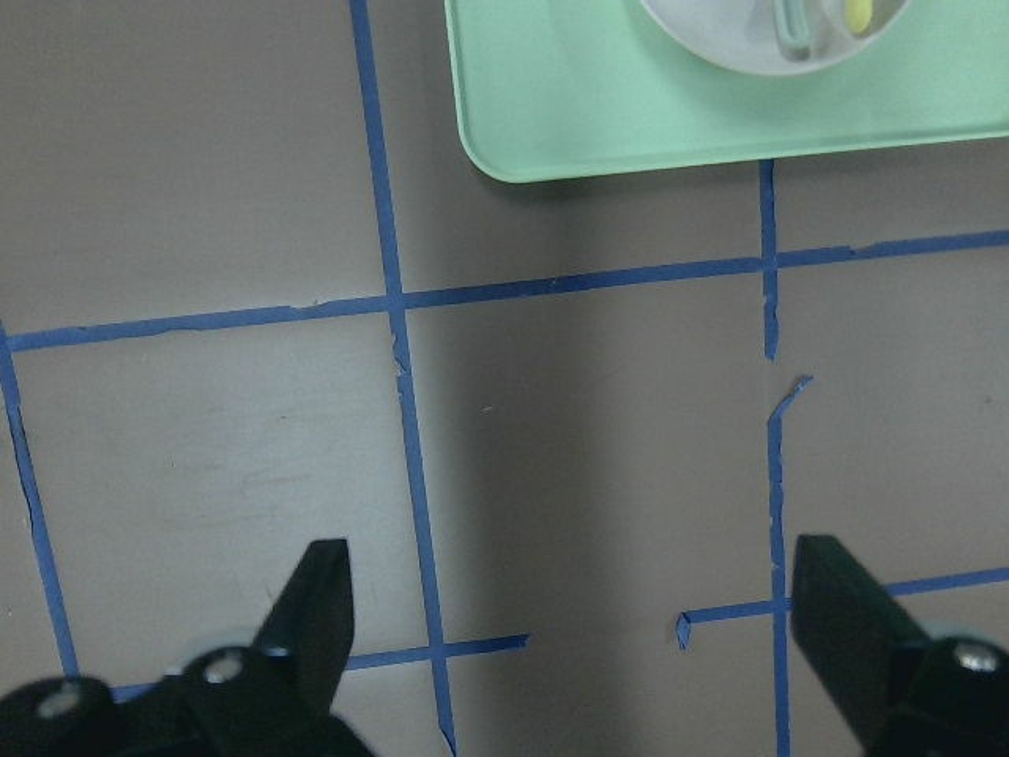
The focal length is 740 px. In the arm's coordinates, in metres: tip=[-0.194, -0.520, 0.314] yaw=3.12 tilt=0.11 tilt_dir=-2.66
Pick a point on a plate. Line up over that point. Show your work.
Plate: at (730, 32)
Going straight down, the gripper lands at: (498, 364)
Offset right in the picture ≈ 0.142 m
Offset up in the picture ≈ 0.197 m
Picture right, in the arm's axes = (cos(yaw), sin(yaw)) = (cos(3.12), sin(3.12)) = (-1.000, 0.022)
Picture up, in the arm's axes = (-sin(yaw), cos(yaw)) = (-0.022, -1.000)
Move = offset right × picture right + offset up × picture up = 0.142 × (-1.000, 0.022) + 0.197 × (-0.022, -1.000) = (-0.146, -0.194) m
Goal = tip + move = (-0.194, -0.520) + (-0.146, -0.194) = (-0.340, -0.714) m
Length of the move = √((-0.146)² + (-0.194)²) = 0.243 m
Already lined up (within 0.02 m)? 0.243 ≥ 0.02, so no
